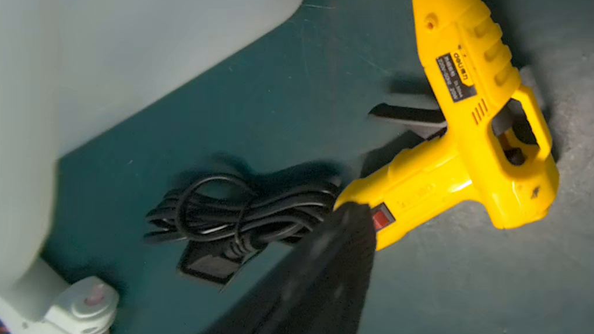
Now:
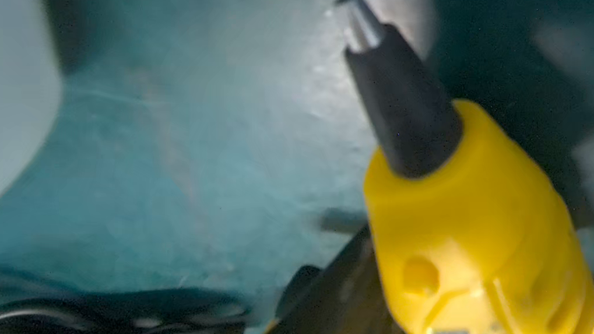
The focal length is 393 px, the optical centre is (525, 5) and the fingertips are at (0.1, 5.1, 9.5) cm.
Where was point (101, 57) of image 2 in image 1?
out of view
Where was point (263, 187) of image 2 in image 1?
[369, 60]
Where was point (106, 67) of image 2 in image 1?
out of view
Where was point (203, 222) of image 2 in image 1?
[334, 83]
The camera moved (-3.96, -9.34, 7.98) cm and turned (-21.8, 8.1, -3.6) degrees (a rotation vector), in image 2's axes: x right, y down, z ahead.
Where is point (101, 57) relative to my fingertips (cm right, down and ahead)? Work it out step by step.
Match in image 1: out of view, so can't triangulate
Depth ~ 7.6 cm
Right of the camera = (x - centre x) * depth / focal length = (101 - 525) * 7.6 / 393 = -8.2 cm
Down from the camera = (y - centre y) * depth / focal length = (57 - 5) * 7.6 / 393 = 1.0 cm
Offset = (right, down, depth) - fingertips = (-8.2, 1.0, 7.6) - (0.1, 5.1, 9.5) = (-8.3, -4.1, -1.9) cm
Between the fingers? no
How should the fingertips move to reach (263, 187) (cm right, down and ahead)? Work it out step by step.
Match in image 1: (369, 60)
Lens distortion: small
With the camera's turn undone = (369, 60) rotated by (21.8, -8.1, 3.6) degrees = (296, -106)
Disparity in y = -106 - 187 = -293 px
Pixels from centre = -106 - 5 = -111 px
Depth = (focal length * move down - pixels from centre * move ahead) / disparity = (393 * (-9.34) - (-111) * 7.98) / (-293) = (-3670.62 - (-885.78)) / (-293) = -2784.84 / (-293) = 9.5 cm
Right of the camera ~ -6.3 cm
Down from the camera ~ 4.1 cm
Offset = (right, down, depth) - fingertips = (-6.3, 4.1, 9.5) - (0.1, 5.1, 9.5) = (-6.4, -1.0, 0.0) cm
Between the fingers? no
